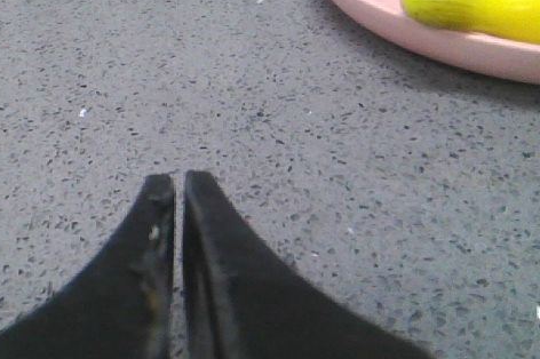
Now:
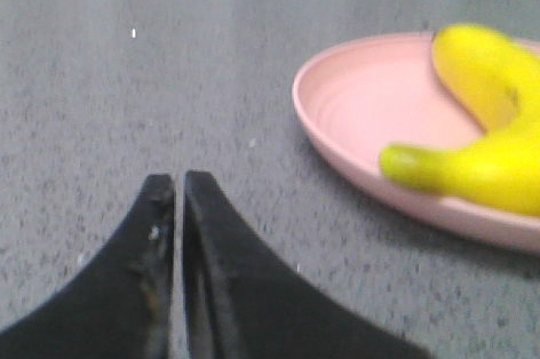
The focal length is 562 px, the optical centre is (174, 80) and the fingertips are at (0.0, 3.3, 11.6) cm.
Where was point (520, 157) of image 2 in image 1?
out of view
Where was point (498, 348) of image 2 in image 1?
[523, 177]
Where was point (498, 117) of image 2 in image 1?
out of view
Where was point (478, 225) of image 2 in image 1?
[505, 63]
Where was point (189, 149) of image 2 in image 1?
[193, 7]
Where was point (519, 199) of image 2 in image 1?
out of view
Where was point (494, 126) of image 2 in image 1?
out of view
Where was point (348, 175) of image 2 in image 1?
[365, 22]
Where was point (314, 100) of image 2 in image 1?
out of view
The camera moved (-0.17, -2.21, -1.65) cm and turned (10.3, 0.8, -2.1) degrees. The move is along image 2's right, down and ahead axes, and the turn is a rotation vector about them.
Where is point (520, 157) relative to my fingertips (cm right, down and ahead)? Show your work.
In image 1: out of view, so can't triangulate
Depth by eye ≈ 21.3 cm
Right of the camera ≈ 12.9 cm
Down from the camera ≈ 2.9 cm
From the fingertips = (right, down, depth) - fingertips = (12.9, 2.9, 21.3) - (0.0, 3.3, 11.6) = (12.9, -0.4, 9.7) cm
Between the fingers? no
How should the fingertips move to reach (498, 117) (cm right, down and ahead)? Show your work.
In image 1: out of view, so can't triangulate
Depth by eye ≈ 28.6 cm
Right of the camera ≈ 16.2 cm
Down from the camera ≈ 1.9 cm
From the fingertips = (right, down, depth) - fingertips = (16.2, 1.9, 28.6) - (0.0, 3.3, 11.6) = (16.2, -1.4, 17.0) cm
Between the fingers? no
